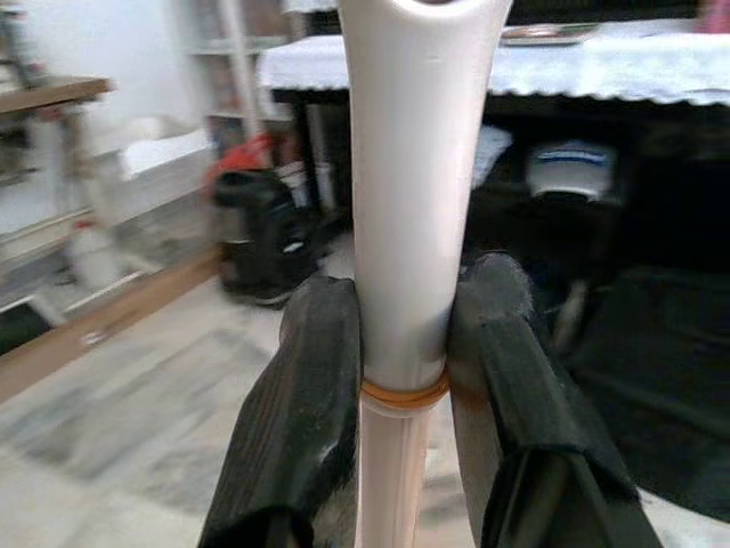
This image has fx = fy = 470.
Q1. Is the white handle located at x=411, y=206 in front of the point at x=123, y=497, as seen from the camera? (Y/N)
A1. Y

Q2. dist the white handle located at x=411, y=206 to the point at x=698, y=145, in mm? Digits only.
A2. 1291

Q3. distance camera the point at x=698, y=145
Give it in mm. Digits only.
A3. 1081

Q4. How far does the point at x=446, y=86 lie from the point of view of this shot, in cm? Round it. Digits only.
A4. 7

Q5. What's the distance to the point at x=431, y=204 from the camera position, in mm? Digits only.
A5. 77

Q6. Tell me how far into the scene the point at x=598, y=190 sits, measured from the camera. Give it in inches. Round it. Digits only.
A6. 39

